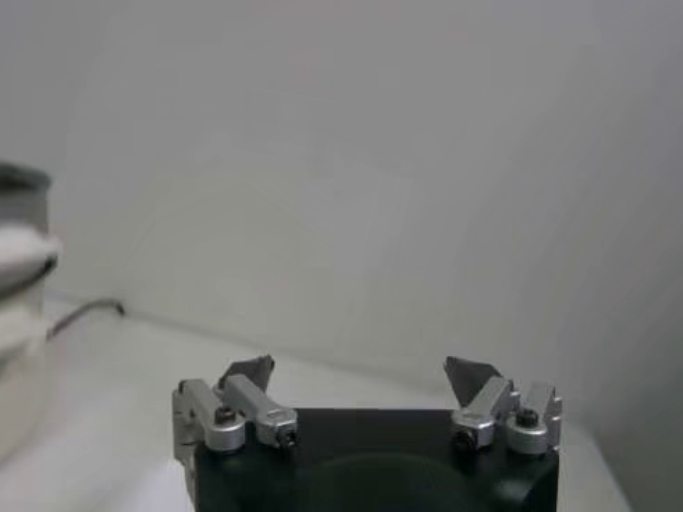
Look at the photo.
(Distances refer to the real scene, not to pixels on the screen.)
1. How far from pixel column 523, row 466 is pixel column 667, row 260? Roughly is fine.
45 cm.
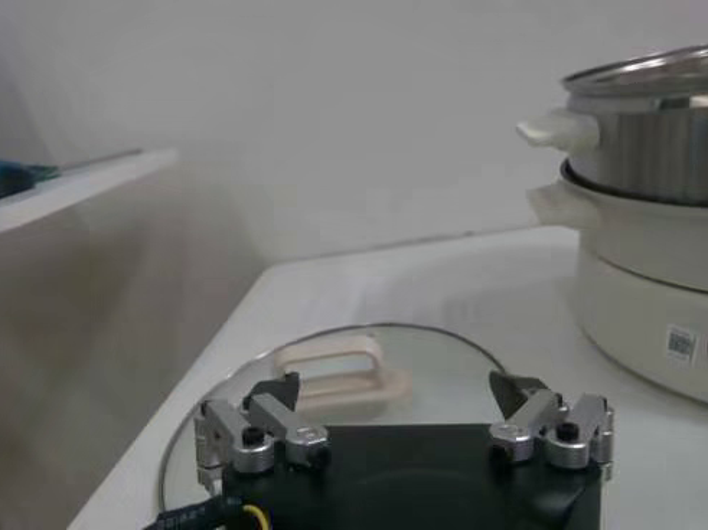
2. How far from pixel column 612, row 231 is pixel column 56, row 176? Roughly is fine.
60 cm.
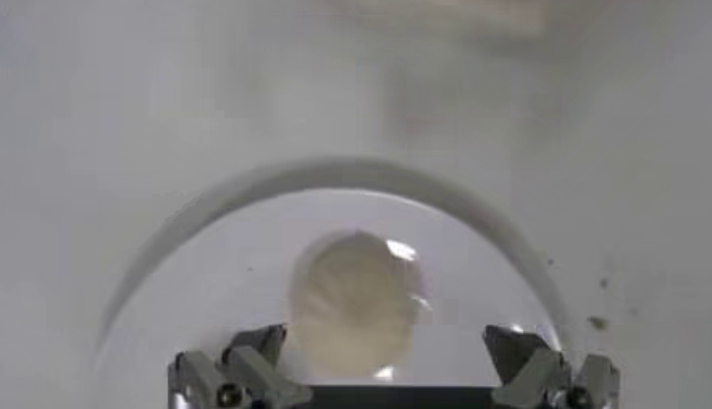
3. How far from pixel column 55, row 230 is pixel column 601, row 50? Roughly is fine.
39 cm.
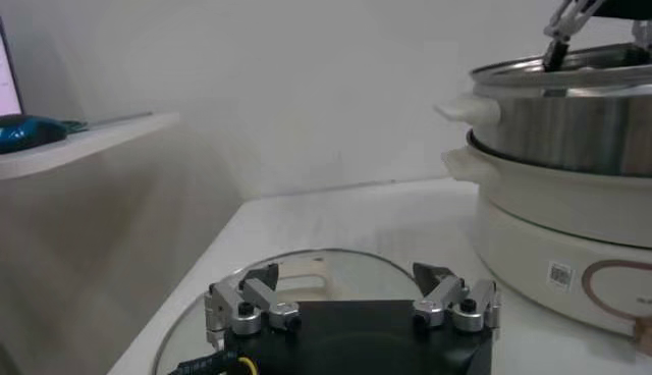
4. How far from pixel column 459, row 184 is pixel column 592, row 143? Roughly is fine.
40 cm.
